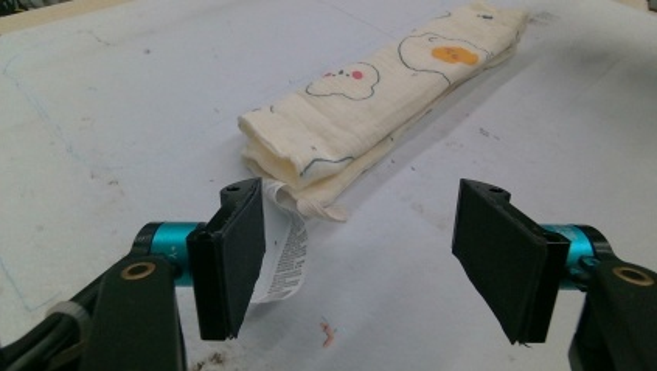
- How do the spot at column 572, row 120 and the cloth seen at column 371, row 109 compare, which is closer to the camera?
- The cloth seen at column 371, row 109.
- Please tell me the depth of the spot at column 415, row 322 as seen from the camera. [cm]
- 16.5 centimetres.
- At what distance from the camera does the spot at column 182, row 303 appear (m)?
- 0.161 metres.
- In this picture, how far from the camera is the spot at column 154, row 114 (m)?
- 0.239 metres.
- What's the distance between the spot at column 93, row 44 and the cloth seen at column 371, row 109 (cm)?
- 24.9 centimetres.
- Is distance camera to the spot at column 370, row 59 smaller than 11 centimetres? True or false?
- False.
